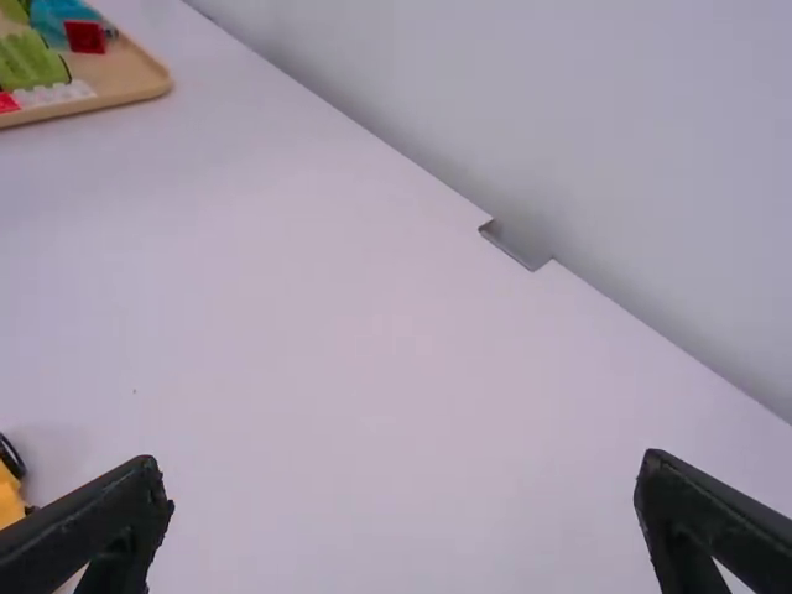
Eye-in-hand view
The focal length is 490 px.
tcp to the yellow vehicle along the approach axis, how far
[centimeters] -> 10.1 centimetres.
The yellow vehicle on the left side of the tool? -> Yes.
